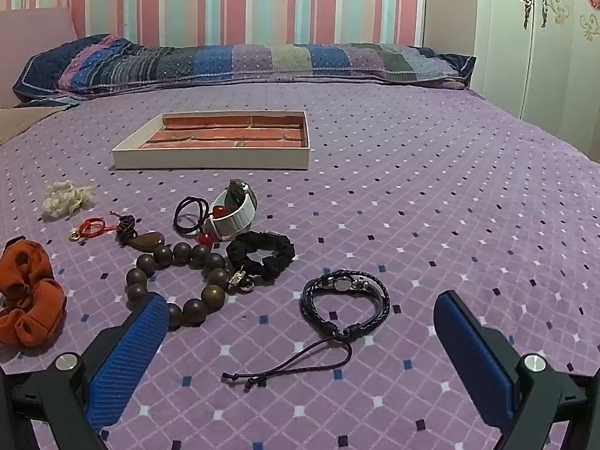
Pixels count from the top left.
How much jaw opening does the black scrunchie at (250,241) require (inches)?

approximately 2 in

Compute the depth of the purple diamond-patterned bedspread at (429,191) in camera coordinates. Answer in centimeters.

approximately 43 cm

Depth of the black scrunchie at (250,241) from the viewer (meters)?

approximately 0.30 m

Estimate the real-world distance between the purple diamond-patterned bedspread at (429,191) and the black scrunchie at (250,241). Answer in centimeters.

approximately 27 cm

